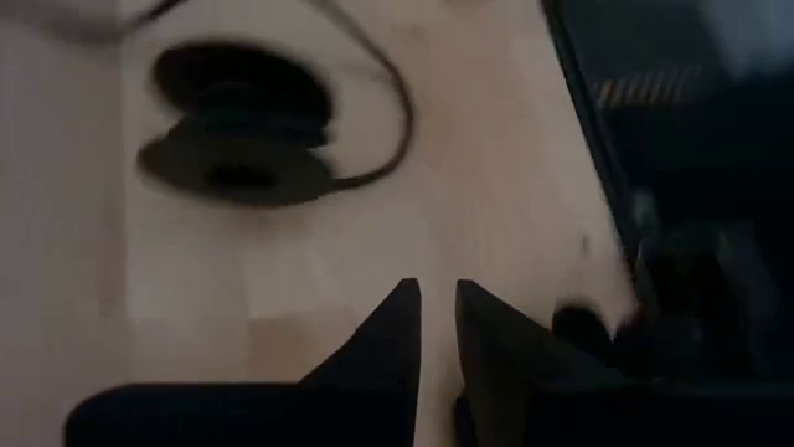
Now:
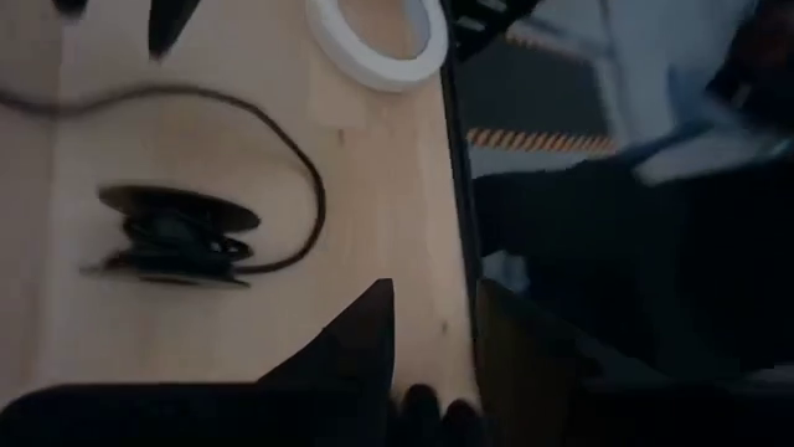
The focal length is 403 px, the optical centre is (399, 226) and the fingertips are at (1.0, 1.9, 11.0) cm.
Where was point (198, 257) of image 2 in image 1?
[262, 121]
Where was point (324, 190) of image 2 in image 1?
[409, 89]
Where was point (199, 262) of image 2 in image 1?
[263, 126]
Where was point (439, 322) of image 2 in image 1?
[580, 238]
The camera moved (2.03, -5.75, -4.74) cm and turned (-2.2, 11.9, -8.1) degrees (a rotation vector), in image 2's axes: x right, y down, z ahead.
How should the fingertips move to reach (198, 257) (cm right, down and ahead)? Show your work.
In image 1: (262, 121)
Lens distortion: small
With the camera's turn undone = (262, 121) rotated by (2.2, -11.9, 8.1) degrees = (178, 67)
Parallax in y = 67 − 257 = -190 px
Pixels from centre = 67 − 226 = -159 px
Depth = (focal length × move down − pixels from centre × move ahead) / parallax = (403 × (-5.75) − (-159) × (-4.74)) / (-190) = (-2317.25 − 753.66) / (-190) = -3070.91 / (-190) = 16.2 cm
Right of the camera = (x − centre x) × depth / focal length = (198 − 399) × 16.2 / 403 = -8.1 cm
Down from the camera = (y − centre y) × depth / focal length = (257 − 226) × 16.2 / 403 = 1.2 cm
From the fingertips = (right, down, depth) − fingertips = (-8.1, 1.2, 16.2) − (1.0, 1.9, 11.0) = (-9.1, -0.7, 5.2) cm
Is that point where the fingertips would close? no
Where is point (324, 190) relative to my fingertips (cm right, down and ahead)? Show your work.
In image 1: (409, 89)
Lens distortion: small
With the camera's turn undone = (409, 89) rotated by (2.2, -11.9, 8.1) degrees = (345, 67)
Parallax in y = 67 − 190 = -123 px
Pixels from centre = 67 − 226 = -159 px
Depth = (focal length × move down − pixels from centre × move ahead) / parallax = (403 × (-5.75) − (-159) × (-4.74)) / (-123) = (-2317.25 − 753.66) / (-123) = -3070.91 / (-123) = 25.0 cm
Right of the camera = (x − centre x) × depth / focal length = (324 − 399) × 25.0 / 403 = -4.7 cm
Down from the camera = (y − centre y) × depth / focal length = (190 − 226) × 25.0 / 403 = -2.2 cm
From the fingertips = (right, down, depth) − fingertips = (-4.7, -2.2, 25.0) − (1.0, 1.9, 11.0) = (-5.7, -4.1, 14.0) cm
Is that point where the fingertips would close? no
